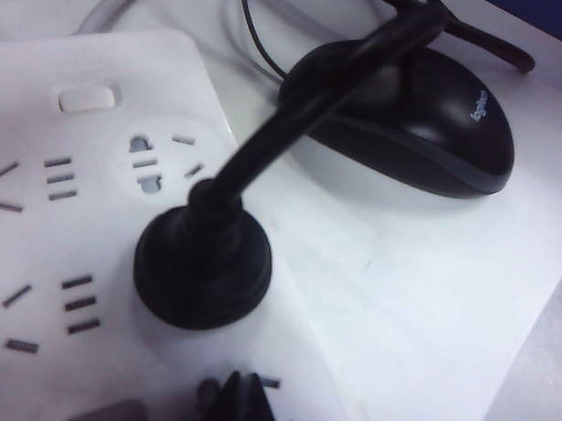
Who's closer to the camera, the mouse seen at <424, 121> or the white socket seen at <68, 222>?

the white socket

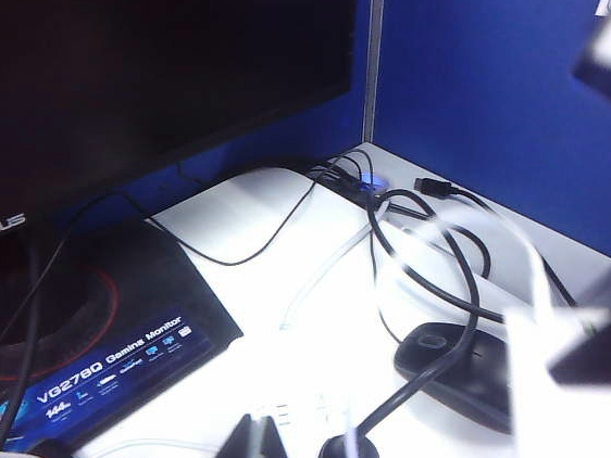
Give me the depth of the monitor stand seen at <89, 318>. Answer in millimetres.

about 394 mm

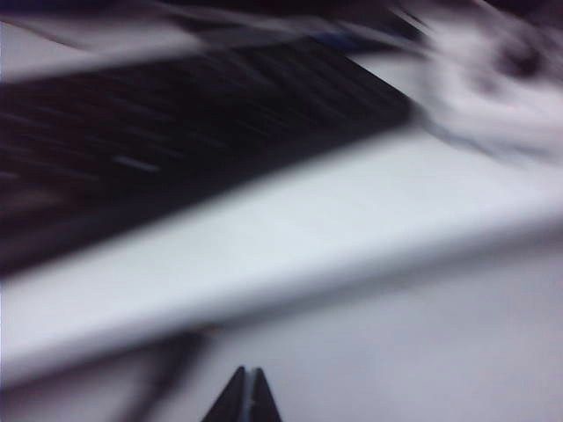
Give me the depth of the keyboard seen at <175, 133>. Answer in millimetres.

about 234 mm

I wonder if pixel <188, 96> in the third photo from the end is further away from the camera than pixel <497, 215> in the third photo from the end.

no

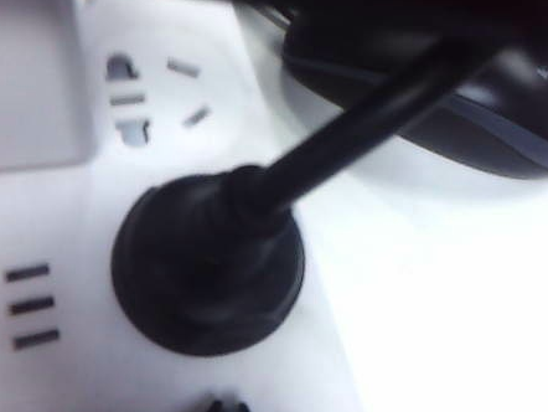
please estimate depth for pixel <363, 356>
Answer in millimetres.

about 137 mm

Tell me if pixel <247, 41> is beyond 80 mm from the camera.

yes

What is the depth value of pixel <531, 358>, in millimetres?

about 146 mm

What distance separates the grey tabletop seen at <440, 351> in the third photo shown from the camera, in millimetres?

about 214 mm

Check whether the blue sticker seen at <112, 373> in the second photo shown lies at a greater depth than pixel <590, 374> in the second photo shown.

yes

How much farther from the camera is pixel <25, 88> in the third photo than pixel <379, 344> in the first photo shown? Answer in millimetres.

121 mm

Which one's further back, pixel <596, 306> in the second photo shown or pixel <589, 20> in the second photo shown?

pixel <589, 20> in the second photo shown

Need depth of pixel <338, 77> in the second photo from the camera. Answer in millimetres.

about 448 mm

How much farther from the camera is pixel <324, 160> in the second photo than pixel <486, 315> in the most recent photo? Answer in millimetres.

562 mm

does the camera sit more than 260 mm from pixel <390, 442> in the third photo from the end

yes

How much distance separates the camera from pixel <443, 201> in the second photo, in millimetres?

about 642 mm

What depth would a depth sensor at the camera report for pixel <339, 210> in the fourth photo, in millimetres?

about 157 mm

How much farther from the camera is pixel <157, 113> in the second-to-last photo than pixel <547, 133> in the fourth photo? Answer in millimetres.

85 mm

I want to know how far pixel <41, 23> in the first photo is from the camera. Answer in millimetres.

about 181 mm

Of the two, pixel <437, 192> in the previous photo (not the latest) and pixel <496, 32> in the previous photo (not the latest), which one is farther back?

pixel <496, 32> in the previous photo (not the latest)

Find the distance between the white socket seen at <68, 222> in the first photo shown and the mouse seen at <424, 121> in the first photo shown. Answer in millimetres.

about 124 mm

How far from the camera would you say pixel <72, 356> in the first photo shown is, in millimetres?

about 102 mm

